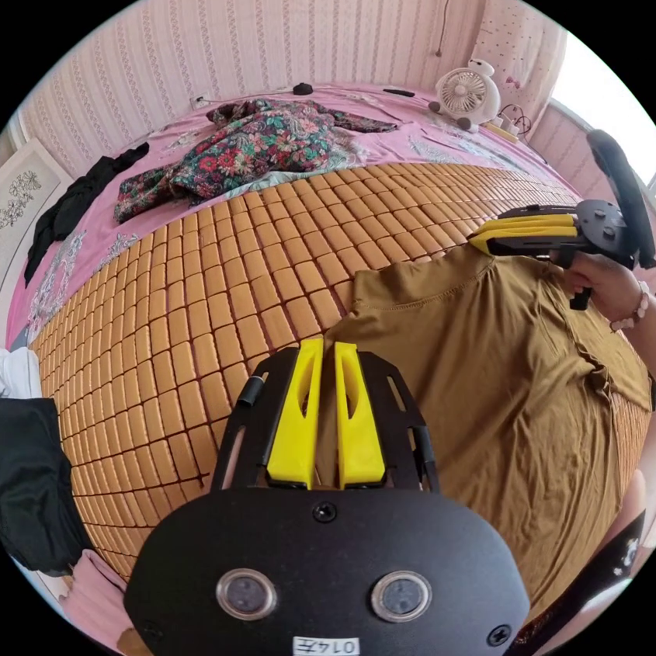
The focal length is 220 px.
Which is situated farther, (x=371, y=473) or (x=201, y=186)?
(x=201, y=186)

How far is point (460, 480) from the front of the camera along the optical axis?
0.138 m

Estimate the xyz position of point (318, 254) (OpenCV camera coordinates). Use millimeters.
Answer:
(-11, -83, 239)

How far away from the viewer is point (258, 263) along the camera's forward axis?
234 millimetres

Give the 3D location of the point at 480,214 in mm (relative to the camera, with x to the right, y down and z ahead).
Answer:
(248, -191, 281)

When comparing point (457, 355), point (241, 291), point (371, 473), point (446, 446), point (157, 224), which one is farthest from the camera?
point (157, 224)

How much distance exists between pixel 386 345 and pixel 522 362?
15.7cm

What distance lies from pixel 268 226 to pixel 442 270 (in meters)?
0.219

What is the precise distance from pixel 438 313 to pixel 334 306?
0.104 meters

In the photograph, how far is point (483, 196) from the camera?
0.307 meters

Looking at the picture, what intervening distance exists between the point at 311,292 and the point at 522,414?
0.253 meters

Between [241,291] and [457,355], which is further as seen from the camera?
[241,291]

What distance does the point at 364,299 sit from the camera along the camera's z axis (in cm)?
21.2

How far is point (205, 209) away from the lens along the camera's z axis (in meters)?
0.276

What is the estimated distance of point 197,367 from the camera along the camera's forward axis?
184mm

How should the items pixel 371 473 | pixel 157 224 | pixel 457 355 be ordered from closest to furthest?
pixel 371 473, pixel 457 355, pixel 157 224

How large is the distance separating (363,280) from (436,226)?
14.9 cm

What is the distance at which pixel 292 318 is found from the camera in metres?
0.207

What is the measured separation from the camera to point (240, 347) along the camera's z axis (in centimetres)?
19.4

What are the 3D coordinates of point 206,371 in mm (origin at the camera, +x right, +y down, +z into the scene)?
(-114, 39, 183)

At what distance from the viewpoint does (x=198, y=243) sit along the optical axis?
0.822 feet

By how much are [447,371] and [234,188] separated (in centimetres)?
38.2
